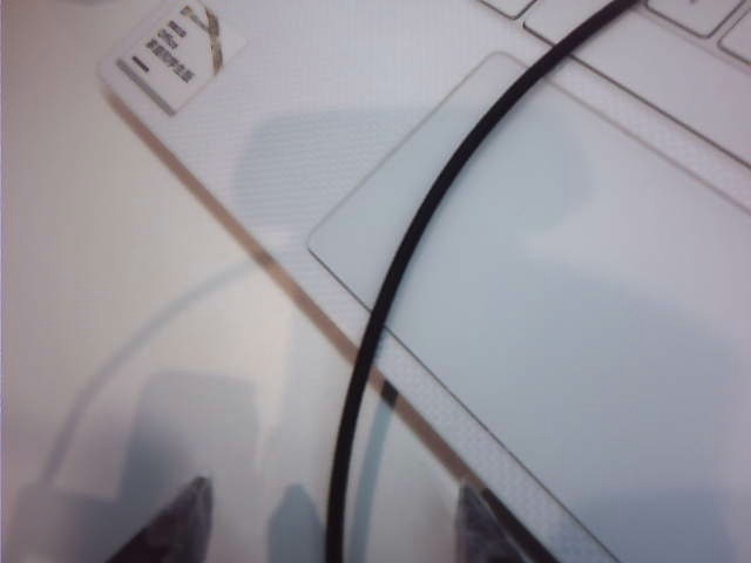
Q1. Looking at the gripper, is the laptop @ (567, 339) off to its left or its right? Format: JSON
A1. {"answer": "right"}

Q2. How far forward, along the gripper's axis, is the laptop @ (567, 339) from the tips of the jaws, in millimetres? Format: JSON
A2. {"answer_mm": 25}

